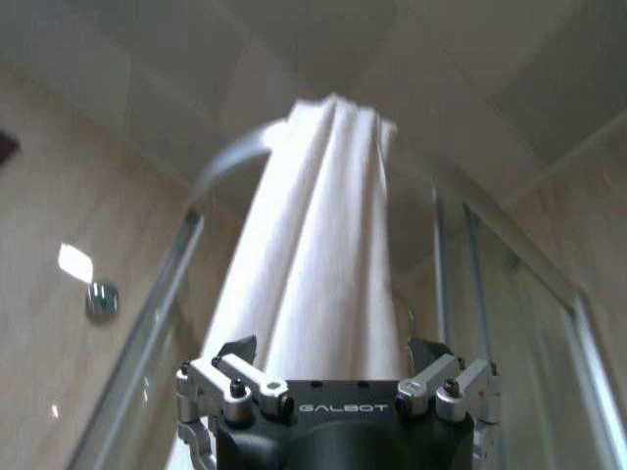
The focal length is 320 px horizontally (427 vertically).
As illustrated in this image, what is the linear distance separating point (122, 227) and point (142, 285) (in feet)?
0.561

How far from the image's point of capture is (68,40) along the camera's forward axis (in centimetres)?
103.4

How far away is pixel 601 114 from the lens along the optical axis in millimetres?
837

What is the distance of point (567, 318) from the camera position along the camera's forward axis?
0.739m

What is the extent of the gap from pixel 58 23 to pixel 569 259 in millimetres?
1594

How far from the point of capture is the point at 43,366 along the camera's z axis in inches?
33.72

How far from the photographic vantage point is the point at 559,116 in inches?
33.98

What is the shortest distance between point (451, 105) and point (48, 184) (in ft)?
4.132

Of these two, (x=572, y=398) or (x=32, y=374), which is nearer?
(x=572, y=398)

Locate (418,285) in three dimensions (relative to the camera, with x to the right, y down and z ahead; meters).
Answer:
(0.483, 0.160, 1.527)

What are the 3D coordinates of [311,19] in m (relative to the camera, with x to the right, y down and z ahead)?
(-0.018, -0.448, 0.859)

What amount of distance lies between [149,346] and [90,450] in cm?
15.0

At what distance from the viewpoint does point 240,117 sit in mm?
1071

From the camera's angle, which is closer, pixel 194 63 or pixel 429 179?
pixel 429 179

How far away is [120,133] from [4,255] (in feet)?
1.530

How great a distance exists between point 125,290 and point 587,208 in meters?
1.347

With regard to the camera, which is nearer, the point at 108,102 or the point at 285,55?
the point at 285,55

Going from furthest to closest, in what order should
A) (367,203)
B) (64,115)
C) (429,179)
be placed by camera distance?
(64,115), (429,179), (367,203)

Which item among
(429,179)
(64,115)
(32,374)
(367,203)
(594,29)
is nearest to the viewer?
(367,203)

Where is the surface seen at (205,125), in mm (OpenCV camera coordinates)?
(-393, -302, 1115)

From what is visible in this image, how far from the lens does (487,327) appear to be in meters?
0.530

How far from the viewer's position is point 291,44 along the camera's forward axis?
0.907 metres

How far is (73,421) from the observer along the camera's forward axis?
840mm
